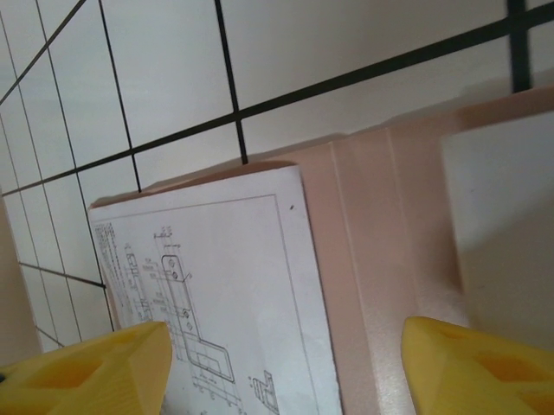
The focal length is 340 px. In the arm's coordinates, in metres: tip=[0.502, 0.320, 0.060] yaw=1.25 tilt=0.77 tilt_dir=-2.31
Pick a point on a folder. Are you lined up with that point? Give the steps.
Folder: pixel (381, 242)
Where the gripper would land if lowered straight down: (356, 291)
Error right in the picture: about 0.009 m
Error up in the picture: about 0.020 m
Picture right, in the arm's axes = (cos(yaw), sin(yaw)) = (cos(1.25), sin(1.25)) = (0.315, 0.949)
Picture up, in the arm's axes = (-sin(yaw), cos(yaw)) = (-0.949, 0.315)
Move = error right * picture right + error up * picture up = 0.009 * (0.315, 0.949) + 0.020 * (-0.949, 0.315) = (-0.016, 0.015) m
New position = tip + move = (0.502, 0.320) + (-0.016, 0.015) = (0.486, 0.335) m
Distance to move = sqrt((-0.016)^2 + 0.015^2) = 0.022 m
Lined up (within 0.02 m)? 0.022 >= 0.02, so no
